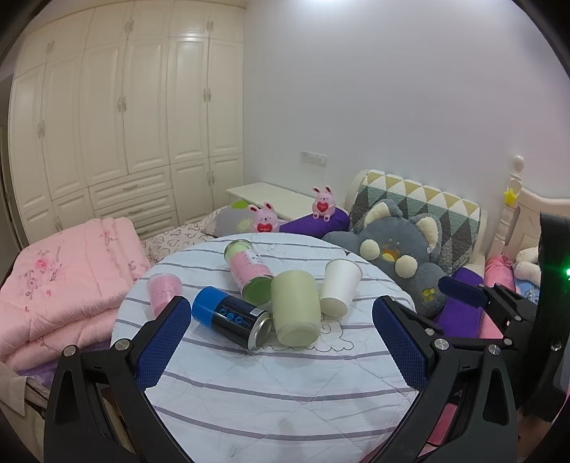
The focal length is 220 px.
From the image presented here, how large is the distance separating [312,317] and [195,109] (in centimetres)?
204.5

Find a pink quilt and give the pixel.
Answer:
[61,285]

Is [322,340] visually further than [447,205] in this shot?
No

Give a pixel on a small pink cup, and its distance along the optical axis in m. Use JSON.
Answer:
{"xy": [163, 292], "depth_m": 0.315}

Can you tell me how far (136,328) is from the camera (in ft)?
0.974

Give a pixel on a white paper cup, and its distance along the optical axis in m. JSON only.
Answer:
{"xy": [338, 287], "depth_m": 0.341}

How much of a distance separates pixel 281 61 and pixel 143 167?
57.77 inches

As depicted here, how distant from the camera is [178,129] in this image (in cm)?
165.7

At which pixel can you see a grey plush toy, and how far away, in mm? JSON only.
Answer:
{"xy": [403, 256], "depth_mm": 782}

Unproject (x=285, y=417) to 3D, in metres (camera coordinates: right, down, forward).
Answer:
(0.006, 0.219, 0.194)

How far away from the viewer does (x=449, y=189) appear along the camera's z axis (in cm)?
86.2

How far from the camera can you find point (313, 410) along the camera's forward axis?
20.1 cm

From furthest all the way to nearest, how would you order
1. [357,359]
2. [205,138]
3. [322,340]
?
[205,138] > [322,340] > [357,359]

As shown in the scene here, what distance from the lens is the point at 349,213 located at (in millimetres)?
1131

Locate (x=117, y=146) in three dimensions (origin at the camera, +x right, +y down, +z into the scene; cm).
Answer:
(-135.3, -73.3, 134.2)

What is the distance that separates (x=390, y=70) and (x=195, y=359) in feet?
4.723

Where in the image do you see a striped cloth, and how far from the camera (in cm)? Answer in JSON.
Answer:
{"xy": [271, 392], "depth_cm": 22.8}

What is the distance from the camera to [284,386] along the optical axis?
23.5 centimetres

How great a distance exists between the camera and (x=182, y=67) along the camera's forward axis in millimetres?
1397

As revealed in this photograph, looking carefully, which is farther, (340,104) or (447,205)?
(340,104)

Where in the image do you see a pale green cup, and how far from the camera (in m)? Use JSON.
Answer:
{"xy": [295, 312], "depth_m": 0.288}

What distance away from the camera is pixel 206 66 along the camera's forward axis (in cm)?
152.9

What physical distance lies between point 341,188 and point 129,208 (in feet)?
5.750
